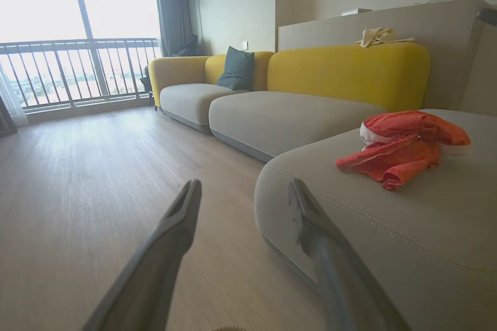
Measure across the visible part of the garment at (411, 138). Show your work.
Real span ≈ 21.4 cm
Endpoints: (352, 169), (446, 121)
Span in the image = sqrt((446 - 352)^2 + (169 - 121)^2) = 106 px
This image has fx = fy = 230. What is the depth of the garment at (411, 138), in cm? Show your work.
Depth = focal length * real span / span in the image = 230 * 21.4 / 106 = 46.4 cm
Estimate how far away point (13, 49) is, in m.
2.539
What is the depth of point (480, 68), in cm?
125.6
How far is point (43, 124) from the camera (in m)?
2.667
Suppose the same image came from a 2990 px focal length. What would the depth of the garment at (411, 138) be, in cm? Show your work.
Depth = focal length * real span / span in the image = 2990 * 21.4 / 106 = 603.6 cm
